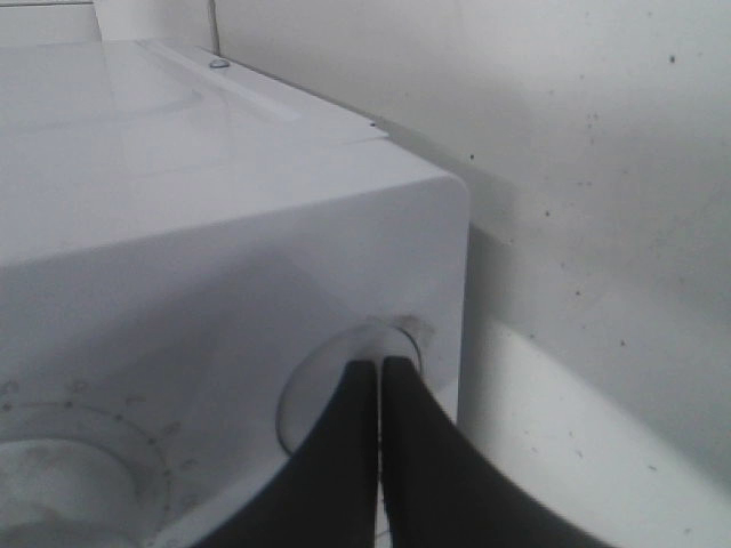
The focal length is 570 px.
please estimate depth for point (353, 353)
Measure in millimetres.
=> Depth: 115 mm.
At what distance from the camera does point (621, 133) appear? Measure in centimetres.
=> 11 cm or so.
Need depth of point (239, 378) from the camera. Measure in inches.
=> Estimated at 4 in.
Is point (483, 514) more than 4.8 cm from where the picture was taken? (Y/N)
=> Y
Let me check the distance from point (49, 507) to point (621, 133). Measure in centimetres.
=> The distance is about 11 cm.
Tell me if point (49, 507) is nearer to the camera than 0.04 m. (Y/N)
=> N
